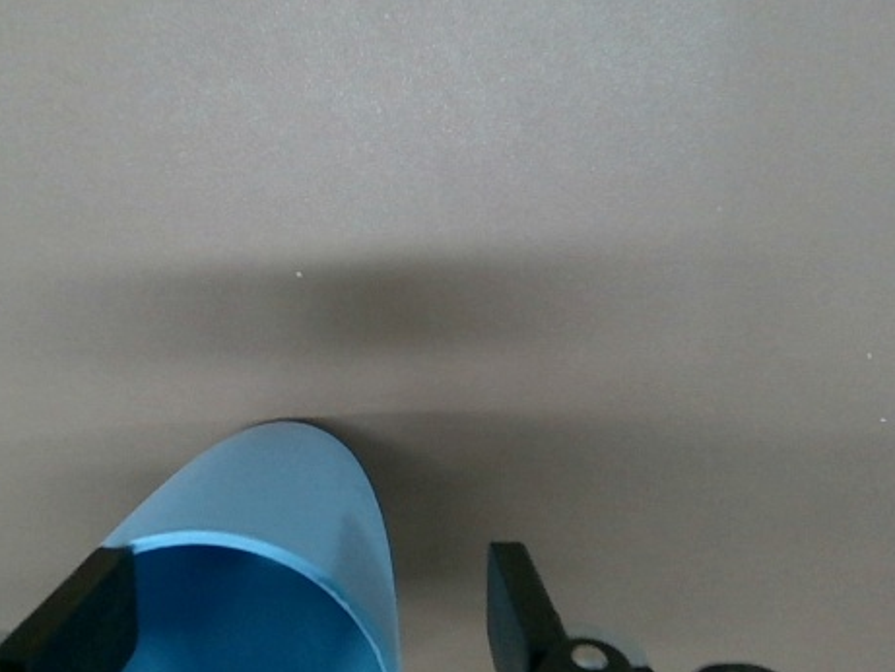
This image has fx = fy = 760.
| TCP centering move for the blue cup | Left 1.7 cm, down 4.0 cm |
| the blue cup forward separation from the fingertips along the tool axis | 5.8 cm |
